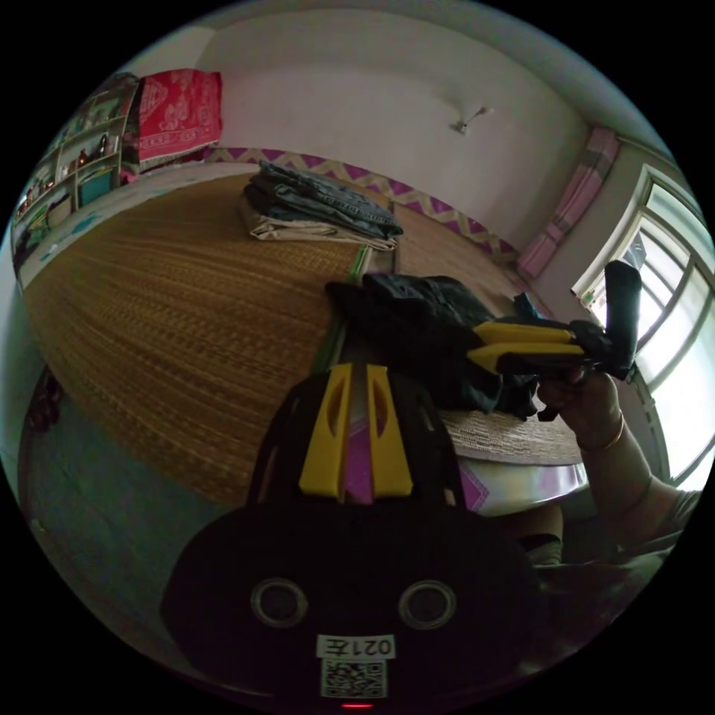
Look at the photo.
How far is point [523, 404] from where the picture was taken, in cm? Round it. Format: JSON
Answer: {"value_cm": 37}
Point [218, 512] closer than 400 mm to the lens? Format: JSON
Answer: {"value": true}
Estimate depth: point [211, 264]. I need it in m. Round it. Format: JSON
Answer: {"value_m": 0.33}
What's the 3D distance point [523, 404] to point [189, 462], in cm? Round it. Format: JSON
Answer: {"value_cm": 56}
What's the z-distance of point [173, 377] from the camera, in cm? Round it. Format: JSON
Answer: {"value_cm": 19}
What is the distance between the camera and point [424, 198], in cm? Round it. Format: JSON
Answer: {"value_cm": 173}
